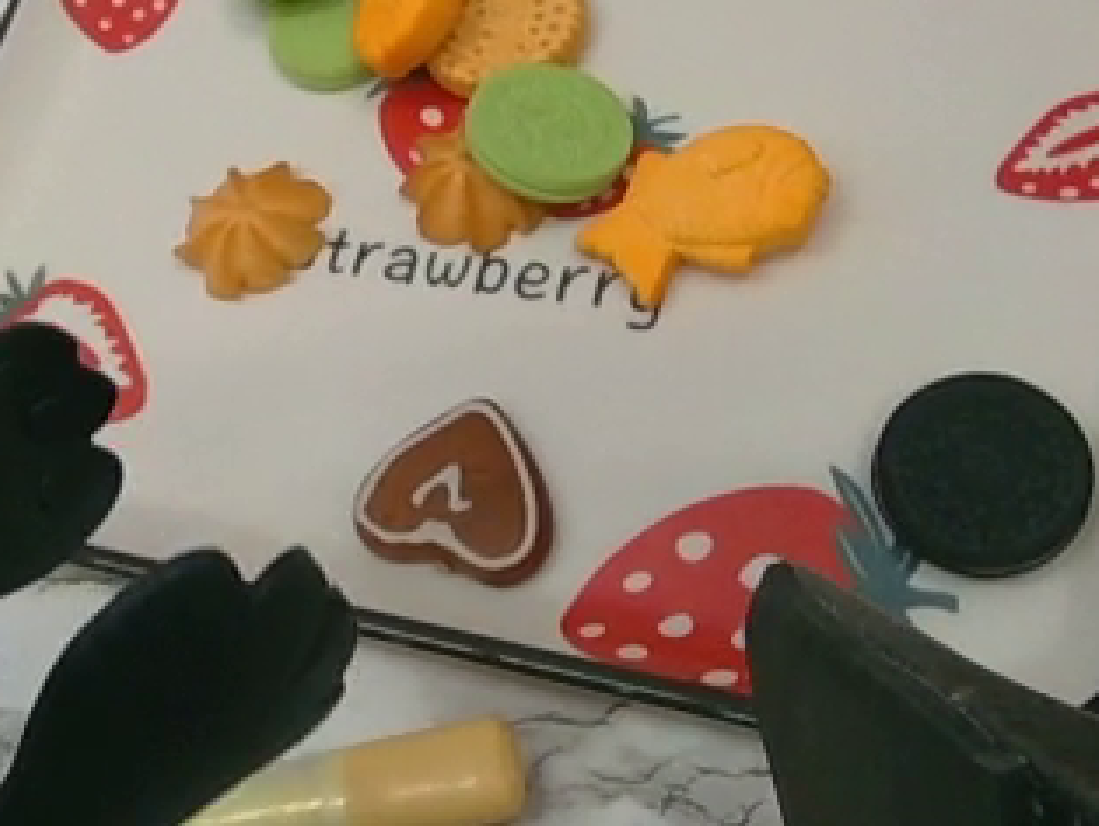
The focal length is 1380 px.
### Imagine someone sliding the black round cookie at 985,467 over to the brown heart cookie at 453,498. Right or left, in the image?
Left

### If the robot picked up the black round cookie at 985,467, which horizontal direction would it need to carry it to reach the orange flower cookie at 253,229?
Left

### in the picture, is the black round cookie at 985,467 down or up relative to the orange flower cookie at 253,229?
Down

